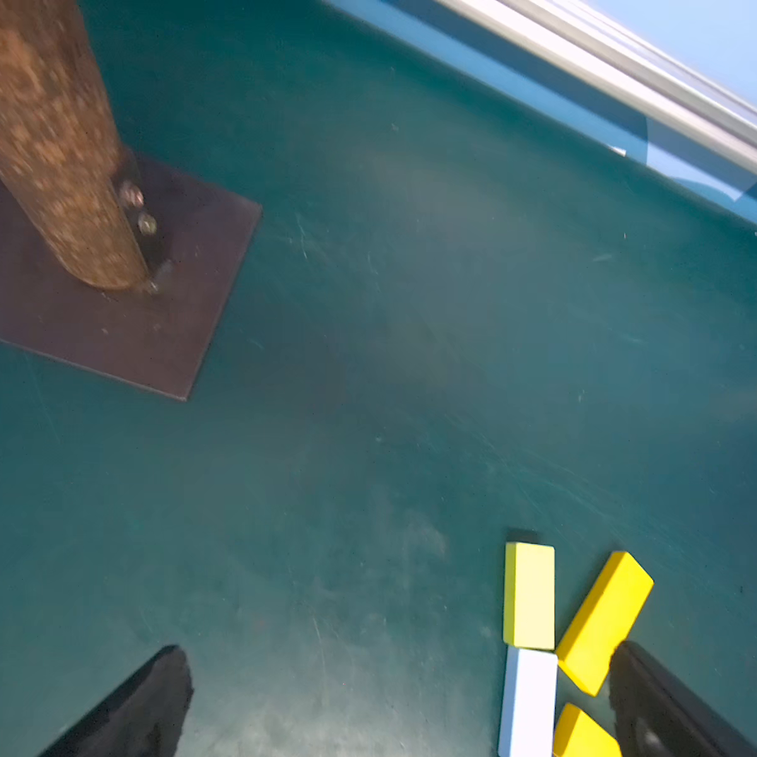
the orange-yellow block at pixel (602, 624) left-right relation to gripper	right
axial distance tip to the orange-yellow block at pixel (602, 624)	125 mm
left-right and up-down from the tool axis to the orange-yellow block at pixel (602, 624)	right 134 mm / down 163 mm
